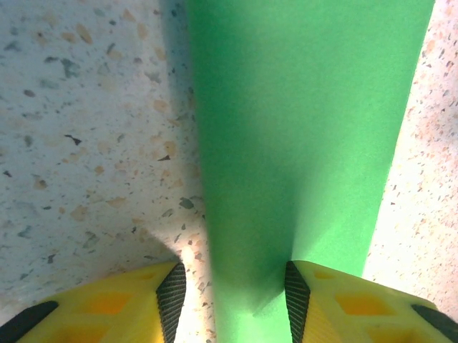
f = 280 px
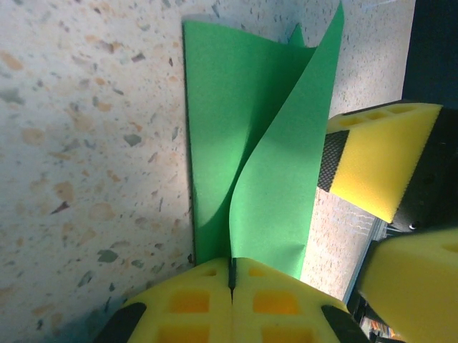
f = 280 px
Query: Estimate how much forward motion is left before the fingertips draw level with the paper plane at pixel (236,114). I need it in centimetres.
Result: 1.6 cm.
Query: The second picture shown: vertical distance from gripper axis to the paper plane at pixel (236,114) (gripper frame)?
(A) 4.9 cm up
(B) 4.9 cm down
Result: (A)
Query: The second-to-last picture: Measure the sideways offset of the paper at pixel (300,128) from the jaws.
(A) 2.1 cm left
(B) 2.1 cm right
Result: (B)
